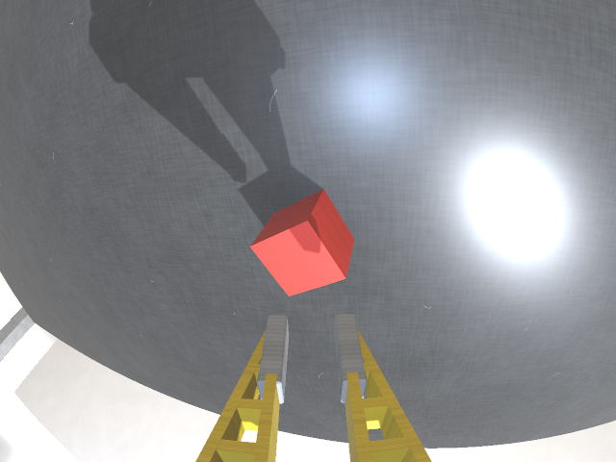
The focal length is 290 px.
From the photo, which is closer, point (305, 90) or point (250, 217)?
point (305, 90)

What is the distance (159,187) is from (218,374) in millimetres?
255

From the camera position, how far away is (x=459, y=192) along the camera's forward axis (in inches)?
5.77

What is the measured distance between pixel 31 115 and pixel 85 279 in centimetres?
22.4

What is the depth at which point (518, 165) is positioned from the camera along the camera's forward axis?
12.8cm

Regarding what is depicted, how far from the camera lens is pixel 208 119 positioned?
0.528 feet

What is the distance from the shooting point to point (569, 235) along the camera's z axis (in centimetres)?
13.6

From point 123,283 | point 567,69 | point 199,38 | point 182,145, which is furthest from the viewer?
point 123,283

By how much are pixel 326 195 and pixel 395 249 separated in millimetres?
54

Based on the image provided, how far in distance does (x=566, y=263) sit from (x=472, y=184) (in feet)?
0.324

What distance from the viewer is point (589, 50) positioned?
0.268 feet

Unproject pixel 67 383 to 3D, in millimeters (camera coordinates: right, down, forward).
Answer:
(-724, 460, 594)

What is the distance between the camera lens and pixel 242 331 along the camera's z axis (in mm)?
263

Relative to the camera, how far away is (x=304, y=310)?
0.736 feet

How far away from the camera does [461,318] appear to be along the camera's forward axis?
19.1cm

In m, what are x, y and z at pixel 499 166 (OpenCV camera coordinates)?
(0.102, -0.034, 0.133)

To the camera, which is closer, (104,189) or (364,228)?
(364,228)

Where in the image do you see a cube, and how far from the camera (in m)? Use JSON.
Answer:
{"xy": [305, 244], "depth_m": 0.144}
